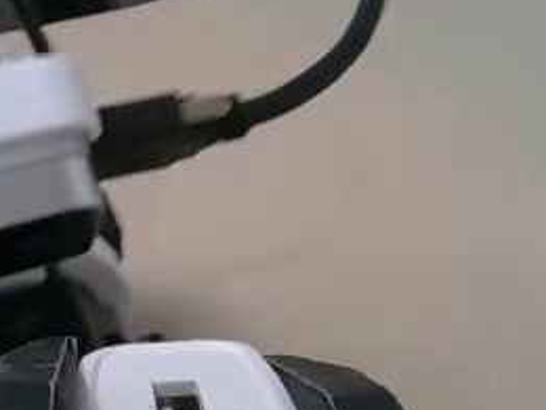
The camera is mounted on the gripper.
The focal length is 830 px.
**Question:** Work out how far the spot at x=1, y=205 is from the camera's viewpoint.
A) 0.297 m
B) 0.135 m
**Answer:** B

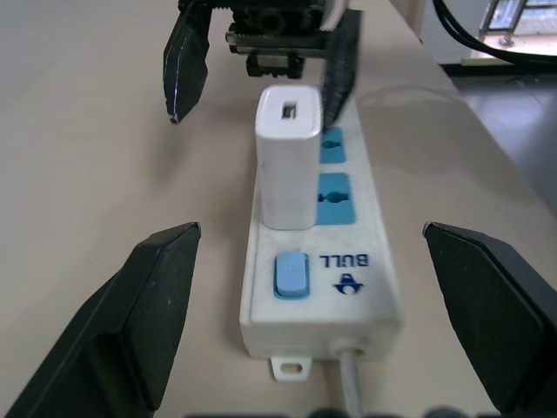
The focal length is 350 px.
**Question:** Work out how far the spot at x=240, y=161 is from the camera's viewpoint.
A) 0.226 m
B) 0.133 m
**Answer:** A

